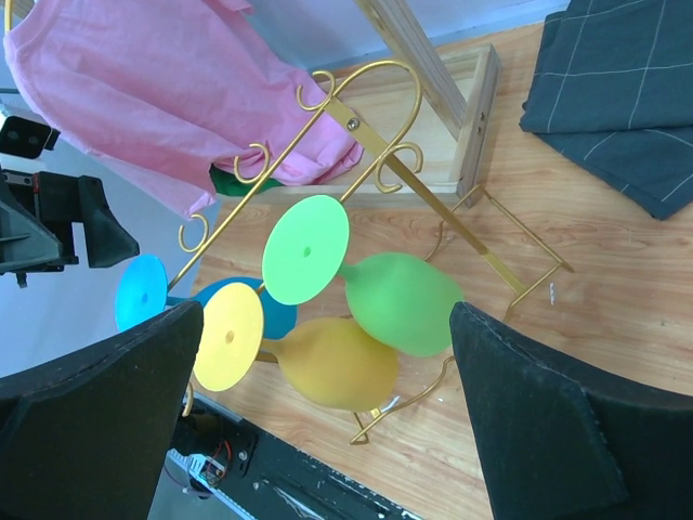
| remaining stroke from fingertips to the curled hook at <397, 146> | 5.7 in. |
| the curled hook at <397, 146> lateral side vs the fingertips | Right. |
